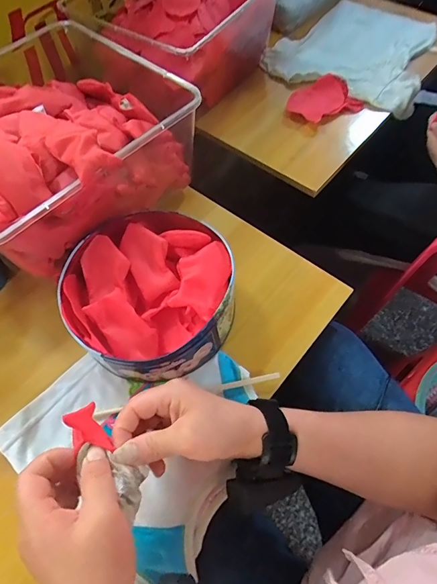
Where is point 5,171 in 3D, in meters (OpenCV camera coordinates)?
(-0.217, -0.122, 0.378)

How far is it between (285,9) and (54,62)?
472 millimetres

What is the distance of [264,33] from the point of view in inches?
27.54

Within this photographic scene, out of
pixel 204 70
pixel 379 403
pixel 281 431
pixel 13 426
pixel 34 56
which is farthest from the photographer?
pixel 34 56

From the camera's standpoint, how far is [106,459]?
12.12 inches

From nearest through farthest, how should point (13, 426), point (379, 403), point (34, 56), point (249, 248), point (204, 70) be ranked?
point (13, 426)
point (379, 403)
point (249, 248)
point (204, 70)
point (34, 56)

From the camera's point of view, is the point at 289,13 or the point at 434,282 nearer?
the point at 434,282

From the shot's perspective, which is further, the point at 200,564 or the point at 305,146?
the point at 305,146

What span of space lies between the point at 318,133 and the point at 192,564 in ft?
2.125

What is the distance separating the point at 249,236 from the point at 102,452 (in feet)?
1.054

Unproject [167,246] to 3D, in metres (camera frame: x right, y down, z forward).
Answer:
(-0.060, -0.054, 0.441)

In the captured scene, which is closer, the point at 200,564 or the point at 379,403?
the point at 200,564

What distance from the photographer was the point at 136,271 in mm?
435

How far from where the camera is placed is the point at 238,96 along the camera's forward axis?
69.4cm

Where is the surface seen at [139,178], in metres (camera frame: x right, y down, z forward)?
(-0.098, -0.140, 0.460)

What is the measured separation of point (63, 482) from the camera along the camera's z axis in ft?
1.034

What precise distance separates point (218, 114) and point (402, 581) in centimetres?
69.0

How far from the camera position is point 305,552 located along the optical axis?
2.505ft

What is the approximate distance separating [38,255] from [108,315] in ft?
0.362

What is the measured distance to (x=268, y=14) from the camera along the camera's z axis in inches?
26.35

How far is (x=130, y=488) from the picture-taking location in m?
0.299

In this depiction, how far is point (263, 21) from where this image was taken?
26.63 inches

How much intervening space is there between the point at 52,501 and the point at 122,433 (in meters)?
0.070
